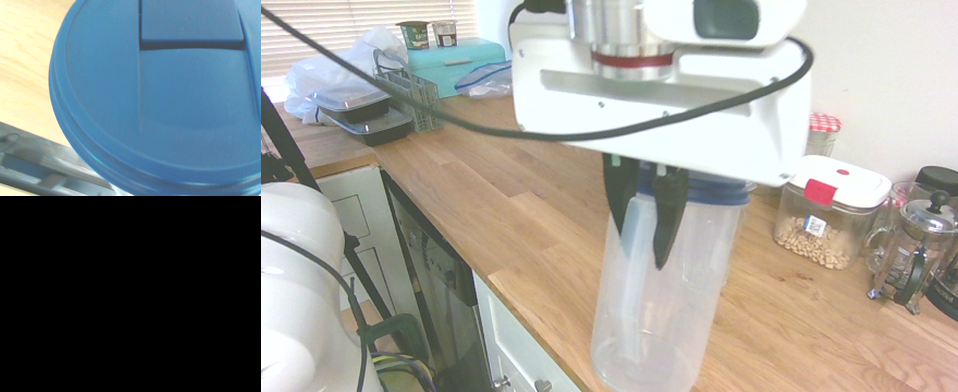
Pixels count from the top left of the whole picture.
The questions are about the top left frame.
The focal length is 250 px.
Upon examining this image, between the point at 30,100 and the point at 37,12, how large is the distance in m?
0.156

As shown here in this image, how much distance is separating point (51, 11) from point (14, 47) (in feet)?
0.295

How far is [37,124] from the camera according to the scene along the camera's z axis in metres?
0.417

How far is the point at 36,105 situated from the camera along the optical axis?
1.383ft

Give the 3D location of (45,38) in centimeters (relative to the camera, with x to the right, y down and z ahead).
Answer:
(-14.9, -9.9, 43.4)

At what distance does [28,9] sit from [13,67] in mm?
107

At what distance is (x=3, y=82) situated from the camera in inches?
16.70

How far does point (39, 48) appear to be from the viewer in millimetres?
432

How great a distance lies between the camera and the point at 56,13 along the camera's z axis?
0.440 m

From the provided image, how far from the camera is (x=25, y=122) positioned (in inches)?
16.50

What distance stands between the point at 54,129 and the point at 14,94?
9.0cm

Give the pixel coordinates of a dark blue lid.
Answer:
(163, 98)

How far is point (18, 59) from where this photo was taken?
0.429m

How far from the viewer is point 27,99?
423 millimetres

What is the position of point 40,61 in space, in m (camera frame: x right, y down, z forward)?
(-0.157, -0.059, 0.430)
